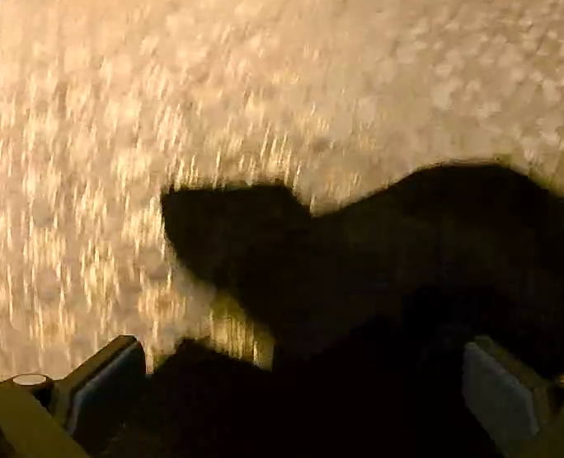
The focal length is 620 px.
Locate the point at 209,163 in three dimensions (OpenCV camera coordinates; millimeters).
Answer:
(-39, -35, 323)

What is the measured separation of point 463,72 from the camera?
1.259 ft

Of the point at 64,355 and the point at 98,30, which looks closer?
the point at 64,355

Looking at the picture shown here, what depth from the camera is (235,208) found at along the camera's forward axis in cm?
28.9

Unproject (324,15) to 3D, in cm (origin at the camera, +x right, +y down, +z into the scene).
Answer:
(3.0, -15.6, 42.8)

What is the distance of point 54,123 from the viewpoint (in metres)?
0.34

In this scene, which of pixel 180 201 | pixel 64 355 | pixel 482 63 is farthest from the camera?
pixel 482 63

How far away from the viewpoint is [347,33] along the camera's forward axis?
0.41 m

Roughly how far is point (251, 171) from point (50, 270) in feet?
0.38

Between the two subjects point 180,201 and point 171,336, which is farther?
point 180,201

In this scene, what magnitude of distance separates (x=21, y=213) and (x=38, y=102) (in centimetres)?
9.6

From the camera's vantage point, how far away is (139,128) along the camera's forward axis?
1.121 ft

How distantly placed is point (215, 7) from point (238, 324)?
27.4cm

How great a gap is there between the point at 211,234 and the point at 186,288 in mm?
29

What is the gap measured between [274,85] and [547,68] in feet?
0.64

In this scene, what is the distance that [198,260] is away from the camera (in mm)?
275

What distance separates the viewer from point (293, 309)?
0.25 m

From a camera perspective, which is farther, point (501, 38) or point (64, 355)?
point (501, 38)

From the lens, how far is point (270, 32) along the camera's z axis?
409 mm

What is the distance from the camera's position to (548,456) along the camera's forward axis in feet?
0.23

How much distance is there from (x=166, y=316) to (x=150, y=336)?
12 mm

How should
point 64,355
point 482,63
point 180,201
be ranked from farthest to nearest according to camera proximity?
1. point 482,63
2. point 180,201
3. point 64,355

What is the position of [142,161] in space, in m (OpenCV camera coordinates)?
(-0.075, -0.036, 0.323)
